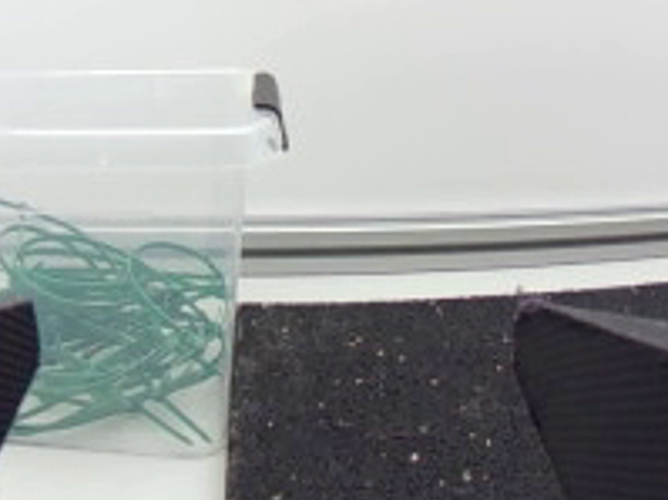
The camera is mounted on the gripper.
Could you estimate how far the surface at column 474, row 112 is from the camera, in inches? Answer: 24.9 in
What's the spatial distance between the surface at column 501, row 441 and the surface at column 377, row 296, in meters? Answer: 0.218 m
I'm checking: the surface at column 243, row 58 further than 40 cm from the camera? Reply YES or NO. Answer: YES
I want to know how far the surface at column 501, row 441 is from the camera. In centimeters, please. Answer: 38.0 cm
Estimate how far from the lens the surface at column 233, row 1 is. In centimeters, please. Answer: 57.8 cm
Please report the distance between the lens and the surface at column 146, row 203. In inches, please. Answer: 12.4 in
